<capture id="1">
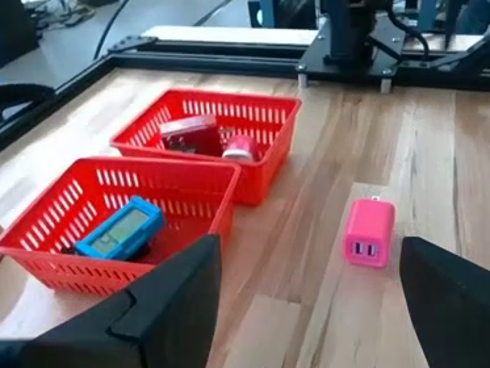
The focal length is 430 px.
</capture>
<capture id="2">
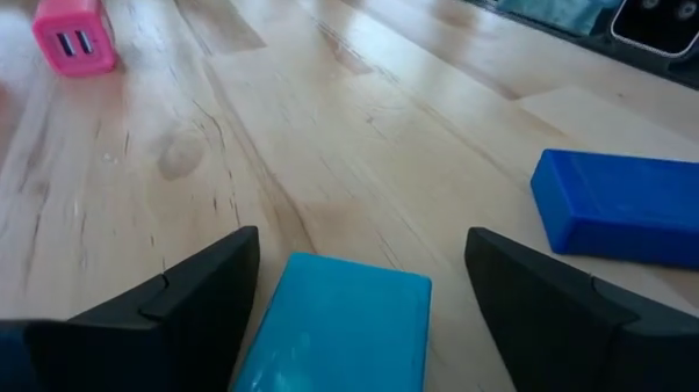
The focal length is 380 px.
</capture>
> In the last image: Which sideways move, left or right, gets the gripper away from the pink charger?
Right.
